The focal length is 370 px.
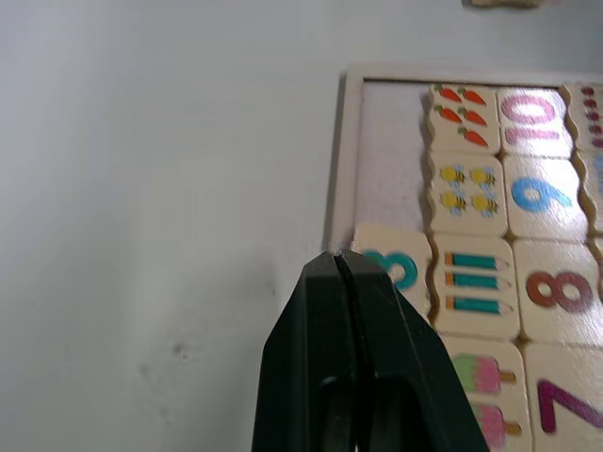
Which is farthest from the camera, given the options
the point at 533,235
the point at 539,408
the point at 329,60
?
the point at 329,60

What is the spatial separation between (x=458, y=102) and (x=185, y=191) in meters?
0.124

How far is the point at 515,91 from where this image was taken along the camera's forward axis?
0.528 ft

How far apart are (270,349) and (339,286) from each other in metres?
0.020

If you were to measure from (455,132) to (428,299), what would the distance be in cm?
7.3

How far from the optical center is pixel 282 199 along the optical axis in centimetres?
15.0

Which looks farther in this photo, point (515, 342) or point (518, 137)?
point (518, 137)

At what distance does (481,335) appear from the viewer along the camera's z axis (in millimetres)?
120

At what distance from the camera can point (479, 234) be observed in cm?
13.4

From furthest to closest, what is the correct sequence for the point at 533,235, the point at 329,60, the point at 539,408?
the point at 329,60 → the point at 533,235 → the point at 539,408

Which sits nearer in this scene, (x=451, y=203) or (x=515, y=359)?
(x=515, y=359)

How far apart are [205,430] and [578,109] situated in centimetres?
19.1

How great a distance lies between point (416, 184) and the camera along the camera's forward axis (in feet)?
0.488

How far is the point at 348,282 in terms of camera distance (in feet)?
0.258

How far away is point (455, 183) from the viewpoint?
0.144m

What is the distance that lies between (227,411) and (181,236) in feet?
0.218

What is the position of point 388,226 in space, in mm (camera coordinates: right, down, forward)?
(32, 0, 138)

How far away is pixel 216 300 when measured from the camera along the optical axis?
0.134 m

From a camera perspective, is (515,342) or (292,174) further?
(292,174)

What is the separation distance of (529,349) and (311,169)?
3.98 inches

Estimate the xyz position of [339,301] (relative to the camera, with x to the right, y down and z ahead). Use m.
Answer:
(0.007, 0.015, 0.072)

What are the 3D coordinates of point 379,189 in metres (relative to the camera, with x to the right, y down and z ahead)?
(0.031, -0.015, 0.148)

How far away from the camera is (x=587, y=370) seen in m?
0.114
